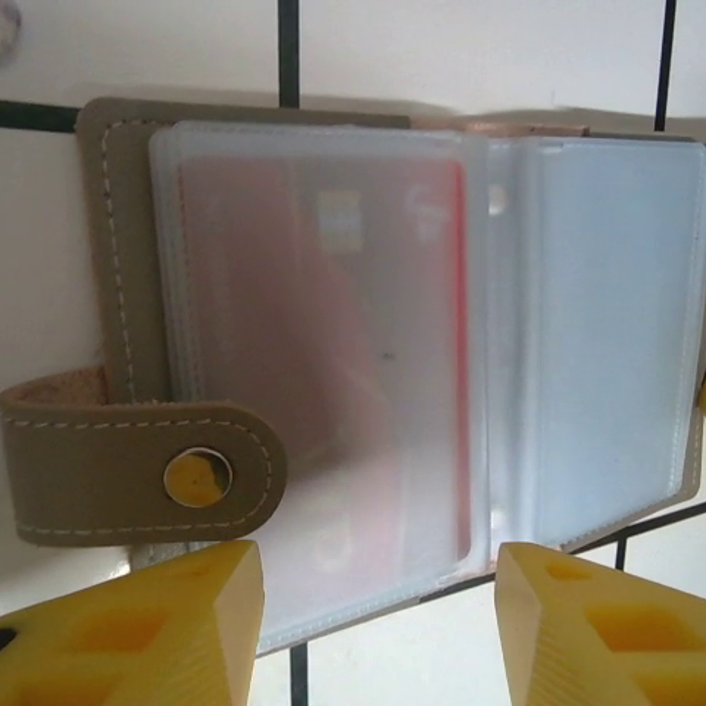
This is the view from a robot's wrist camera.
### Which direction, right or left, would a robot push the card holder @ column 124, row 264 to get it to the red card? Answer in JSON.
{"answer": "right"}

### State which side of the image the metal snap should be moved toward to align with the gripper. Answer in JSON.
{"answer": "right"}

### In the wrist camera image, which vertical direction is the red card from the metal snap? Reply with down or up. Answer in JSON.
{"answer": "up"}

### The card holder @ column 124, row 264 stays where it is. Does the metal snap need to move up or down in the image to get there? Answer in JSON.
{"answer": "up"}

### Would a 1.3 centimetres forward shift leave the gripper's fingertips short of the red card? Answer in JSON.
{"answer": true}

